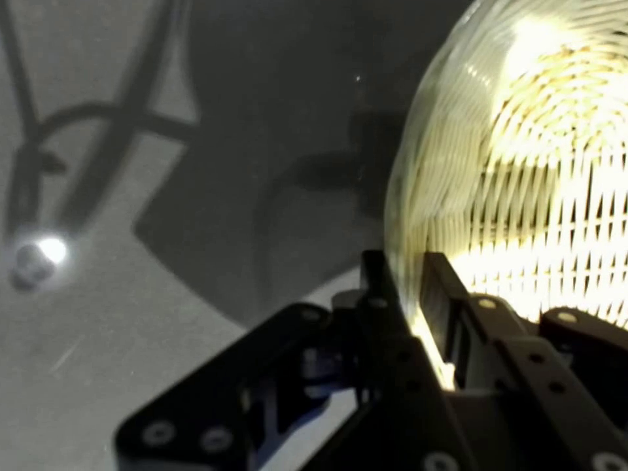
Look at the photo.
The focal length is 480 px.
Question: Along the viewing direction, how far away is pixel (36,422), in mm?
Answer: ~273 mm

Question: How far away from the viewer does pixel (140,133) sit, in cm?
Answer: ~20.6 cm

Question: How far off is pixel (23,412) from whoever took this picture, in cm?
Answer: ~27.1 cm

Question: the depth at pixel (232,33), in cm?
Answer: ~18.7 cm

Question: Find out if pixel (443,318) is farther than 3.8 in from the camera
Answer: yep

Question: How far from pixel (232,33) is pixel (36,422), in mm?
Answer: ~238 mm

